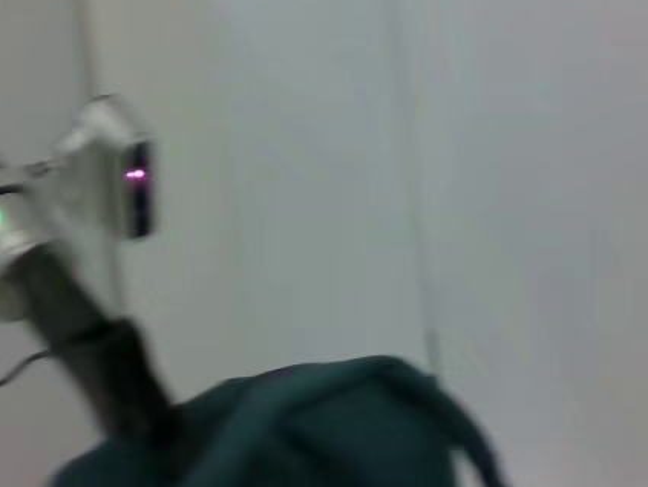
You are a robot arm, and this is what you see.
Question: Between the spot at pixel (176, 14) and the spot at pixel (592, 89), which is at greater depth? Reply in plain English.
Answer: The more distant is the spot at pixel (176, 14).

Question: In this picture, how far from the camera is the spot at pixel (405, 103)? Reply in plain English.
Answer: About 76.1 cm from the camera.

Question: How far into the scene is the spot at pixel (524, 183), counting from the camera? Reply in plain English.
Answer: I'd estimate 66.2 cm.

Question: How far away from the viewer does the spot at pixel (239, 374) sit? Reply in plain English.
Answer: About 107.1 cm from the camera.

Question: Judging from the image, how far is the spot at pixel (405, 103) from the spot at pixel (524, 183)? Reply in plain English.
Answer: Roughly 14.4 cm.

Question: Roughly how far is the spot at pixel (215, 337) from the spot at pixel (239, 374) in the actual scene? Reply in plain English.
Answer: About 6.5 cm apart.

